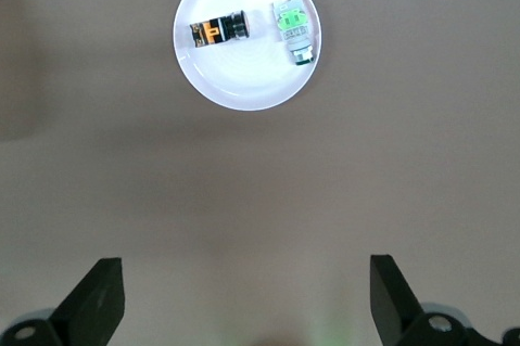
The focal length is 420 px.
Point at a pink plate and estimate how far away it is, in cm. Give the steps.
Position in the image: (238, 82)
Edges: (173, 36), (321, 36)
Size in the image = 321 − 173 = 148 px
True size ≈ 18.5 cm
Distance = focal length × true size / size in the image = 420 × 18.5 / 148 = 52.5 cm
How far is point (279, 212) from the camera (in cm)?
60.3
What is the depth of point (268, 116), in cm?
56.4
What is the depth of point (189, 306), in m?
0.654
